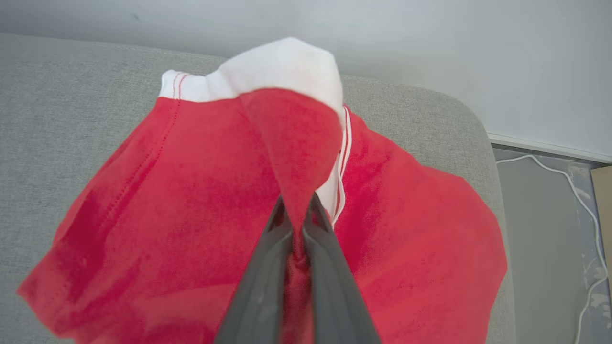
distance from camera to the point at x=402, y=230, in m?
roughly 0.219 meters

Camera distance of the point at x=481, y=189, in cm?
roughly 28.0 centimeters

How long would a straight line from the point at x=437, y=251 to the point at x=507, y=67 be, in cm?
roughly 31.8 centimeters

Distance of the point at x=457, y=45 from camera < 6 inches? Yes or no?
no

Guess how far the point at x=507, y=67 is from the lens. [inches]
roughly 13.6 inches

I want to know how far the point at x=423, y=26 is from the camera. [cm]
roughly 29.1 centimeters

